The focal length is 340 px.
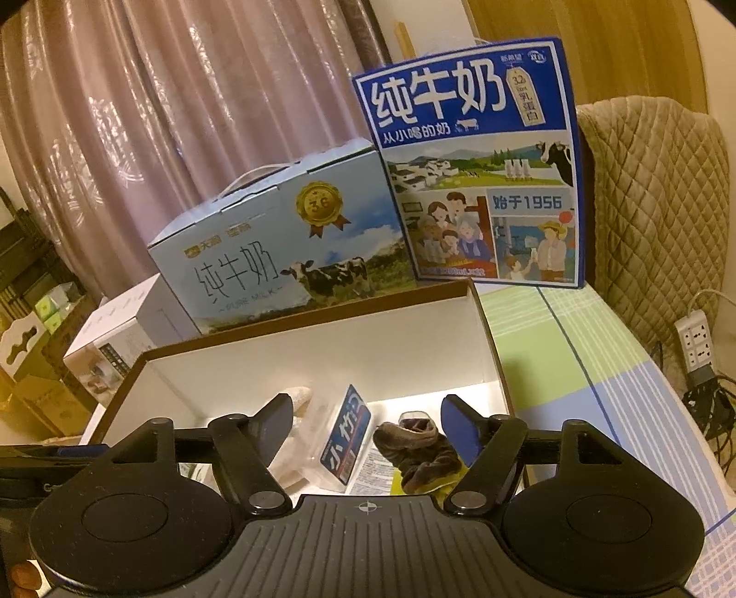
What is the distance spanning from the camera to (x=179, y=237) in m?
0.324

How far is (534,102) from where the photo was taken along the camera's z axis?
0.805ft

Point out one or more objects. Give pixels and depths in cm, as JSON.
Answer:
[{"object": "light-blue milk case", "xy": [285, 258], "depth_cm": 35.9}, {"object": "blue label", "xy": [347, 437], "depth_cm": 26.6}, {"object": "brown-rimmed open box", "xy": [414, 350], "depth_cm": 28.0}, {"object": "quilted chair", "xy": [653, 207], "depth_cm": 36.4}, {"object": "dark-blue milk case", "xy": [479, 161], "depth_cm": 31.8}]

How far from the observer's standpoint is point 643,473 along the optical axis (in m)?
0.052

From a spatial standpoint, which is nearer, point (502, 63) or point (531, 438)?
point (531, 438)

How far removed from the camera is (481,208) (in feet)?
1.159

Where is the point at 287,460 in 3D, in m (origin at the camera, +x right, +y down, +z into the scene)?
(-0.064, 0.115, 0.253)

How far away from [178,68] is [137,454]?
54.38 inches

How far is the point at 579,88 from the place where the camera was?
33.4 cm

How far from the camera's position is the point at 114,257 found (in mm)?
1244

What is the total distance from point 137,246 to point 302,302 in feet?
4.244

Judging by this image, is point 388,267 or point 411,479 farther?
point 388,267

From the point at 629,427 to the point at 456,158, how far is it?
308 mm

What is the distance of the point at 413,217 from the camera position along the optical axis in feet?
1.328

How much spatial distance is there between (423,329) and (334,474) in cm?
13.3

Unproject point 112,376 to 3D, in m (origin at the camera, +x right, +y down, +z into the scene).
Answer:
(-0.378, 0.088, 0.401)

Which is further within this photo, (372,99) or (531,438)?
(372,99)

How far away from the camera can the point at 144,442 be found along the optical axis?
0.228 ft
